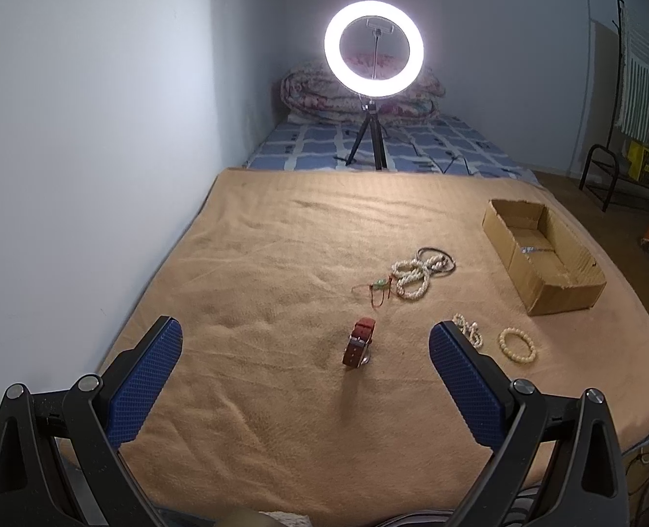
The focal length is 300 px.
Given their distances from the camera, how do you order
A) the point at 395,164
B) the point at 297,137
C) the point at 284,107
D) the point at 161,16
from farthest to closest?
the point at 284,107
the point at 297,137
the point at 395,164
the point at 161,16

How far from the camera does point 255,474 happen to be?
0.238 metres

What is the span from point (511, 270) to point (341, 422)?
36.7cm

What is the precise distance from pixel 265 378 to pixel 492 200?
52.2 centimetres

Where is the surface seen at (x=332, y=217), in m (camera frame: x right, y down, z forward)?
(0.015, -0.092, 0.595)

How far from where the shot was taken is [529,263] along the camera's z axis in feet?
1.246

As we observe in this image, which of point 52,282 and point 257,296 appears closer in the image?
point 52,282

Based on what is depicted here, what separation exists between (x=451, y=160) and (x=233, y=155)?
713 millimetres

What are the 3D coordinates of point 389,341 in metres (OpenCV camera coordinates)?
(0.082, 0.099, 0.369)

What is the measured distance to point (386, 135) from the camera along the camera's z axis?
1.119 m

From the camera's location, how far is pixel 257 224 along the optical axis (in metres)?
0.574

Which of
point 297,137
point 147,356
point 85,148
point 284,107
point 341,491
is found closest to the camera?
point 147,356

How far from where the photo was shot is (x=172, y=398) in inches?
11.57

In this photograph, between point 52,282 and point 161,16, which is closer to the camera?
point 52,282

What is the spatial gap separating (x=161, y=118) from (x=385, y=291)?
479 millimetres

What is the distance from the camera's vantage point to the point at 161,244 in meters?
0.486

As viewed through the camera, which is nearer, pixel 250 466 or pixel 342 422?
pixel 250 466

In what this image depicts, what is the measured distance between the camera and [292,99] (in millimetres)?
1158

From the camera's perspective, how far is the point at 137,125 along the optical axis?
1.213ft

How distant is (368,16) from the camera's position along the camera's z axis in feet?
1.823

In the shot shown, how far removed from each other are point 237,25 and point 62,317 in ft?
2.908

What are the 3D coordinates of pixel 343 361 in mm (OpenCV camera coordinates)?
(22, 108, 320)

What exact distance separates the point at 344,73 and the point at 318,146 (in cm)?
36.6
